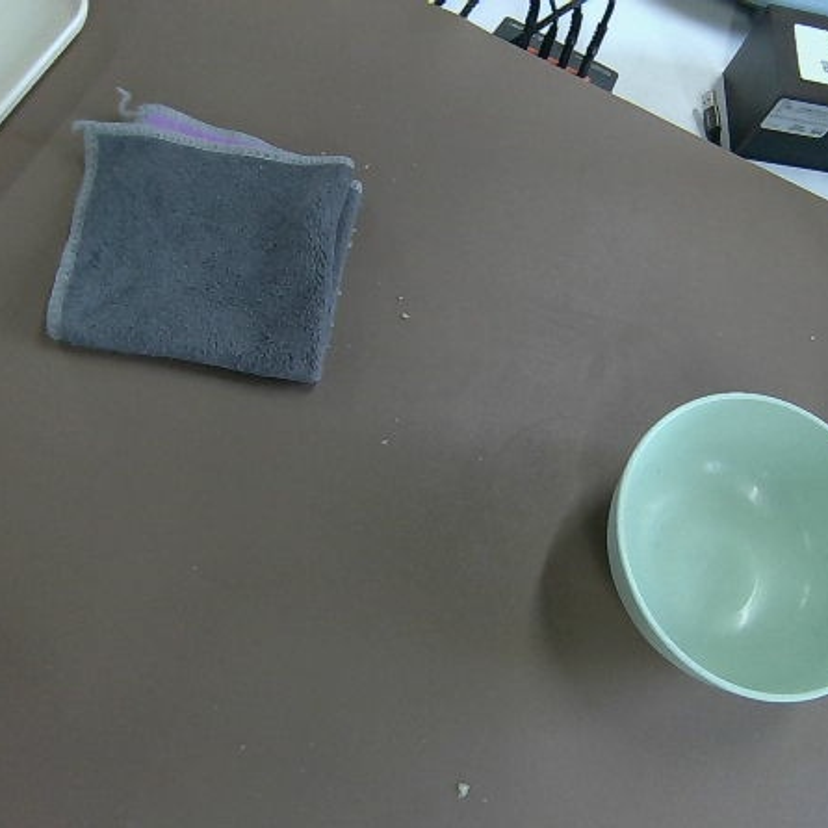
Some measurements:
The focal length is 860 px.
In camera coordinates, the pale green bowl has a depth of 41 cm.
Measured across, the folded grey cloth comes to 13 cm.
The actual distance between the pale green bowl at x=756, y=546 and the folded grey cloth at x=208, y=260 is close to 29 cm.
